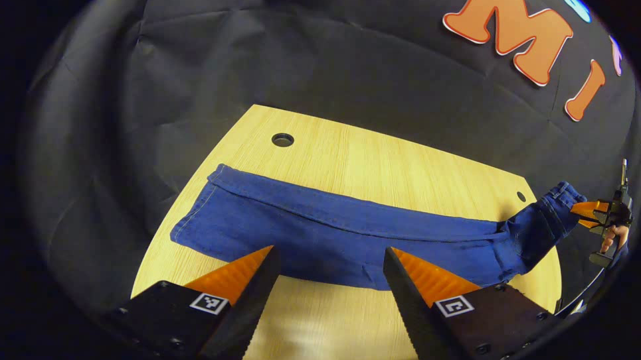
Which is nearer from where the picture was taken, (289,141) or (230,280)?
(230,280)

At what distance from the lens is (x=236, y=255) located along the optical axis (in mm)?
293

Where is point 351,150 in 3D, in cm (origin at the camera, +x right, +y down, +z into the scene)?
(8.0, -8.7, 54.9)

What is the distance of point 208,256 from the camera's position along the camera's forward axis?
283 mm

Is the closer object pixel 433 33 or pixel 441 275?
pixel 441 275

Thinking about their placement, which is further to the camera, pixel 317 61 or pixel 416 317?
pixel 317 61

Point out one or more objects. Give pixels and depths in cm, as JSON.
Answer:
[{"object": "wooden table", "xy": [374, 166], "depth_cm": 52.2}]

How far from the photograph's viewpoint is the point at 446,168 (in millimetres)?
569

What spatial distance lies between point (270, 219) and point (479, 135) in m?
0.642

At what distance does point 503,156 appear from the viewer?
1.828 ft

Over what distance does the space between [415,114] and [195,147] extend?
730mm

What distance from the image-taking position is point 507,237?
0.354 metres

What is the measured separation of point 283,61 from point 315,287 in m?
0.570

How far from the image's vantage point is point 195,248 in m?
0.282

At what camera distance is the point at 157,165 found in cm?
60.2

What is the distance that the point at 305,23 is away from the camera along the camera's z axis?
0.357 metres

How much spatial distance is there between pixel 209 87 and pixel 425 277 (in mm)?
702

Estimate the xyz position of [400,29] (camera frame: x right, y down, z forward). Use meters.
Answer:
(0.166, -0.360, 0.317)
